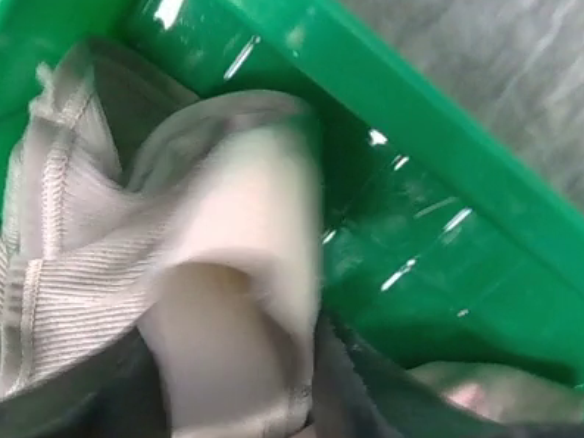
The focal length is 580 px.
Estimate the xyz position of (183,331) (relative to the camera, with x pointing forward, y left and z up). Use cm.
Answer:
(12.2, 2.3, -2.4)

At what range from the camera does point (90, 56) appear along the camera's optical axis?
13.0 cm

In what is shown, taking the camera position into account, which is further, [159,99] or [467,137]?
[159,99]

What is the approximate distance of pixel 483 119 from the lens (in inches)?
6.32

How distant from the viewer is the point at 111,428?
7.9 centimetres

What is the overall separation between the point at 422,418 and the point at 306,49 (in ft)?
0.19

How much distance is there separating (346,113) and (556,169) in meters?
0.06

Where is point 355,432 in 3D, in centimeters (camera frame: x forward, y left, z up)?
(6.8, -0.8, -2.6)

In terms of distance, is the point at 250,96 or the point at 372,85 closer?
the point at 372,85

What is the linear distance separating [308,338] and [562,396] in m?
0.10

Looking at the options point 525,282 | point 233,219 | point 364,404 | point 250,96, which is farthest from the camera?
point 525,282

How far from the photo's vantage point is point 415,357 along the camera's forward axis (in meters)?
0.19

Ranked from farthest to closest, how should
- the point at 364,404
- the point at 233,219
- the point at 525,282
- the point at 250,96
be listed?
the point at 525,282 → the point at 250,96 → the point at 233,219 → the point at 364,404

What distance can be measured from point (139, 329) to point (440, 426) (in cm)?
6.8

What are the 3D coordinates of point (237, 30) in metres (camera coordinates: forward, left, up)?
(0.149, 0.014, 0.048)

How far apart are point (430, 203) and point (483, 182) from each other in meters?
0.07

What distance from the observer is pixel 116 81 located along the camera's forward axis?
0.455ft

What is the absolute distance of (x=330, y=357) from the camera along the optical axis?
0.338ft

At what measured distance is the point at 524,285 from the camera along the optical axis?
0.18 meters

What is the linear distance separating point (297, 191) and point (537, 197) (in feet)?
0.15

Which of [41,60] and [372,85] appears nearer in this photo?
[372,85]

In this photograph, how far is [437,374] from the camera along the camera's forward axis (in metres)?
0.18

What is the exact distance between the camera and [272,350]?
0.431 ft
